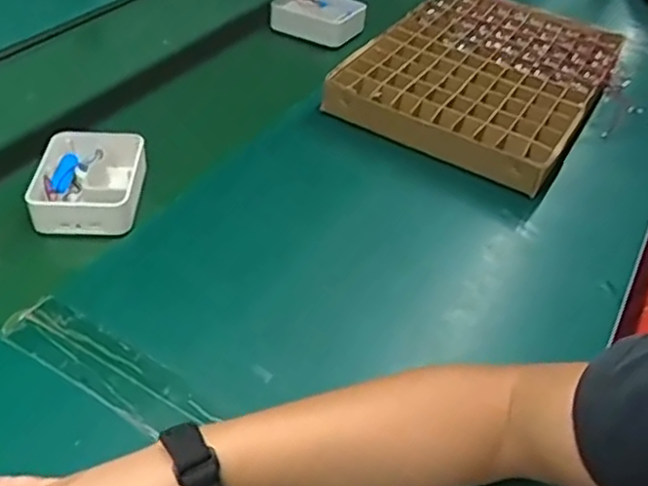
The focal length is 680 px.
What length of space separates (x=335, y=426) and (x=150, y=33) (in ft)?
2.658

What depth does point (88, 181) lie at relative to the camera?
689mm

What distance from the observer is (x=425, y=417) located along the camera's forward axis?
453mm

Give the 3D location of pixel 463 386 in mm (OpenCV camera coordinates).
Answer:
(95, 97, 467)

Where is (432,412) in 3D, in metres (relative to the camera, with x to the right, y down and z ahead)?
(0.072, 0.113, 0.456)

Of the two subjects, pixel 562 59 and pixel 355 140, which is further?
pixel 562 59

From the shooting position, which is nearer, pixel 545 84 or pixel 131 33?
pixel 545 84

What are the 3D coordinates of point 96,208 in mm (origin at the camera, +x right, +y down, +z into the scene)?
(-219, -33, 652)

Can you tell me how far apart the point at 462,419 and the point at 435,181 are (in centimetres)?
38.6

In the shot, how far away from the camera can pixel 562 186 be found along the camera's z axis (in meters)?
0.782

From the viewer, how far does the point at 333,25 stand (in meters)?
1.010

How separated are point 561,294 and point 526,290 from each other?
0.110ft

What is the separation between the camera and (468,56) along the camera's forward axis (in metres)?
0.919

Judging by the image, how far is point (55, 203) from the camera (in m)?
0.650

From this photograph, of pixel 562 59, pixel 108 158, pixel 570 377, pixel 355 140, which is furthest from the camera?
pixel 562 59

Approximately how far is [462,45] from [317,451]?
66.9 centimetres

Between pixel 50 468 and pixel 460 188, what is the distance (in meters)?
0.513

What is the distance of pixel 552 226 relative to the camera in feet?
2.481

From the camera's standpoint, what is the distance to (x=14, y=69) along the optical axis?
849 mm

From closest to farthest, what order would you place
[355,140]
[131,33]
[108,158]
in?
1. [108,158]
2. [355,140]
3. [131,33]

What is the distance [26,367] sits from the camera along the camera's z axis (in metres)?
0.536

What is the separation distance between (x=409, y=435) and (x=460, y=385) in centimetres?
5.1
